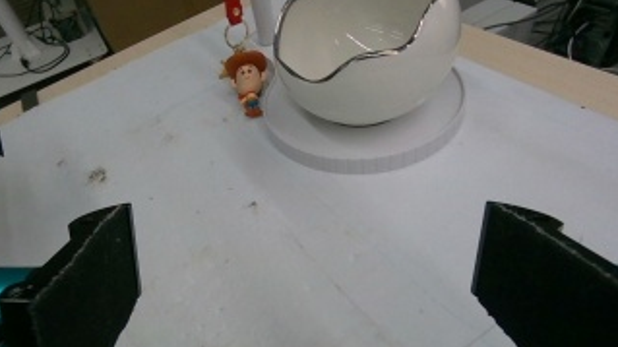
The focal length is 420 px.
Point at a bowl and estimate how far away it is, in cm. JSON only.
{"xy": [369, 30], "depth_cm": 34.8}
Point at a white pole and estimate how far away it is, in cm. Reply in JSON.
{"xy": [26, 43], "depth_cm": 189.8}
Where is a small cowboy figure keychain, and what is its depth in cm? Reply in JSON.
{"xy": [245, 64], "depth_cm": 40.8}
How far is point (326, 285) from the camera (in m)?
0.258
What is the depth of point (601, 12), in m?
1.216
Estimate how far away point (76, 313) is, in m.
0.074
